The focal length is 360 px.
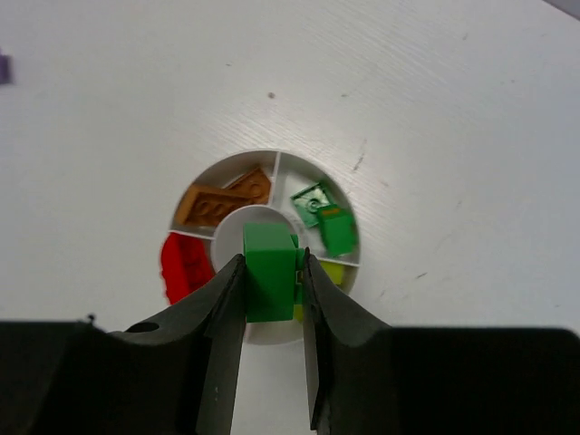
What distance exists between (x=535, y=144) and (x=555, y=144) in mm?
19

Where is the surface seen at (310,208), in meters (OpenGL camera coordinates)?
(0.017, 0.012, -0.301)

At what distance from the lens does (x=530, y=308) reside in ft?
1.118

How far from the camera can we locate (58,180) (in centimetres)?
37.7

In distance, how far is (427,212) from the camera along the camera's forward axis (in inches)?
13.71

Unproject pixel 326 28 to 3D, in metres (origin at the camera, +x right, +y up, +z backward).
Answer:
(0.037, 0.197, -0.356)

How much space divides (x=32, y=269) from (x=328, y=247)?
32.6cm

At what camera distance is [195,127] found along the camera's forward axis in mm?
366

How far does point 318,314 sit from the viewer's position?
86 millimetres

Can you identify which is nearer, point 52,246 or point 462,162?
point 462,162

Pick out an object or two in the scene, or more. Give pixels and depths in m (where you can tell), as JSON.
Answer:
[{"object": "central cup", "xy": [258, 220]}, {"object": "green lego", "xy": [270, 282], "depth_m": 0.136}, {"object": "white bowl", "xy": [276, 173], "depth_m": 0.264}]

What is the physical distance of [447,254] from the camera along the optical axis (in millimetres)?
347

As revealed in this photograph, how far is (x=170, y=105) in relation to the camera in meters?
0.368

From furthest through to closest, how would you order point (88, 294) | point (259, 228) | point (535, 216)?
point (88, 294), point (535, 216), point (259, 228)

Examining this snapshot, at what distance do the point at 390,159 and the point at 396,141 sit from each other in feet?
0.060

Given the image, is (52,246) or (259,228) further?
(52,246)

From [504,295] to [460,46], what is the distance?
248mm

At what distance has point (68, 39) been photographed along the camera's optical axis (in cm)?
37.7
